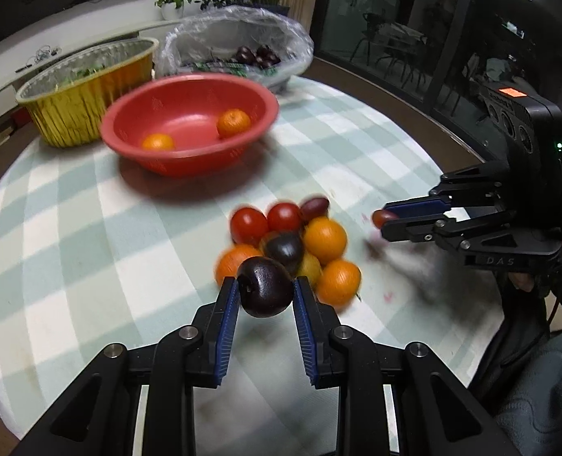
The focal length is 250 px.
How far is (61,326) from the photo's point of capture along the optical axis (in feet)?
0.421

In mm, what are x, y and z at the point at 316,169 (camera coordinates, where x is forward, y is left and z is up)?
(275, -40, 65)

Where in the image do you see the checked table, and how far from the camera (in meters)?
(69, 245), 0.169 meters

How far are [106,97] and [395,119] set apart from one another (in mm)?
1790

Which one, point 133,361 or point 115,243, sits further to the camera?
point 115,243

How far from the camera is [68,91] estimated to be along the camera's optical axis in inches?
6.92

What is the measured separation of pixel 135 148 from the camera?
0.178m

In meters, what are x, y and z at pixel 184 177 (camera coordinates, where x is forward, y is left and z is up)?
(0.240, 0.098, 0.051)

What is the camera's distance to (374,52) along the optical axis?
77.41 inches

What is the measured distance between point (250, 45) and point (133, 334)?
1.689ft

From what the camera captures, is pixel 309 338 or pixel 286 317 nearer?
pixel 309 338

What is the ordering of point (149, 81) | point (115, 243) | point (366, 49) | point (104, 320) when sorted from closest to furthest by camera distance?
1. point (104, 320)
2. point (115, 243)
3. point (149, 81)
4. point (366, 49)

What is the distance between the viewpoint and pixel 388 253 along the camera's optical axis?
0.223 metres

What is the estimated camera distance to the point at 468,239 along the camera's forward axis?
0.134 meters

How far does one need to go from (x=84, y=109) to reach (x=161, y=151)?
171 millimetres

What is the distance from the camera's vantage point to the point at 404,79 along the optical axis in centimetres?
188.9

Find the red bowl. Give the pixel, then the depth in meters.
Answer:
[191, 123], 0.299 meters

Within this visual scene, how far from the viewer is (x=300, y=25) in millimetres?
325

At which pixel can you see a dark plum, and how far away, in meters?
(265,292), 0.113 meters

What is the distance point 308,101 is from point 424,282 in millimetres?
338

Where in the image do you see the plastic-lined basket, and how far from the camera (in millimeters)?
(238, 47), 397 millimeters
